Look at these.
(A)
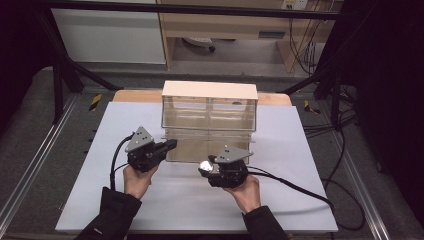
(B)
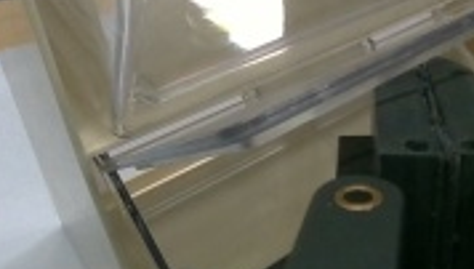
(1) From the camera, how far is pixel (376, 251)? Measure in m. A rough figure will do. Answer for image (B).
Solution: Around 0.06 m.
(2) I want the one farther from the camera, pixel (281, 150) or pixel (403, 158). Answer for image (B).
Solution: Pixel (281, 150).
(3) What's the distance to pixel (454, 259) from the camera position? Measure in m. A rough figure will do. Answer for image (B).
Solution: Around 0.08 m.
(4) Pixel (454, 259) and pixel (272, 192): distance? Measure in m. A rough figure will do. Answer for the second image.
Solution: Around 0.22 m.
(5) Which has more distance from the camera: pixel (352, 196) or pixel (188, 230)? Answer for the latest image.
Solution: Pixel (188, 230).
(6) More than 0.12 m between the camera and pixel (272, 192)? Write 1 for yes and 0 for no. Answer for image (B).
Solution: 1
